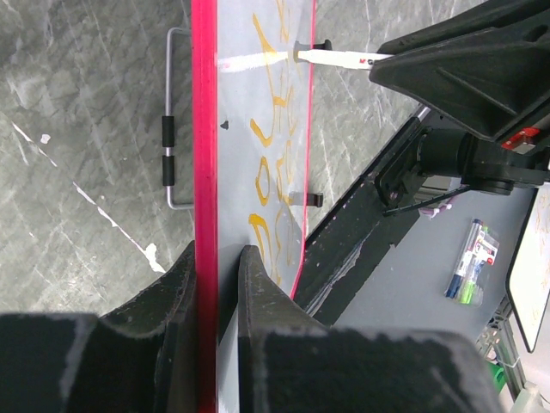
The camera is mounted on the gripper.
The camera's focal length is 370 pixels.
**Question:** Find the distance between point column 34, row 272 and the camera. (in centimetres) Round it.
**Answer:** 27 centimetres

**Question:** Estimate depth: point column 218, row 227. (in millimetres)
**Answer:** 106 millimetres

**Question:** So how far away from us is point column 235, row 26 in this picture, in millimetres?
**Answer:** 115 millimetres

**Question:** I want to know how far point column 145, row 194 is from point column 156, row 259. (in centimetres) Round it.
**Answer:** 6 centimetres

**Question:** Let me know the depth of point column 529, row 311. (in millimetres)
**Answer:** 819 millimetres

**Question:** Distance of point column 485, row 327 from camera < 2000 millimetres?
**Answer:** yes

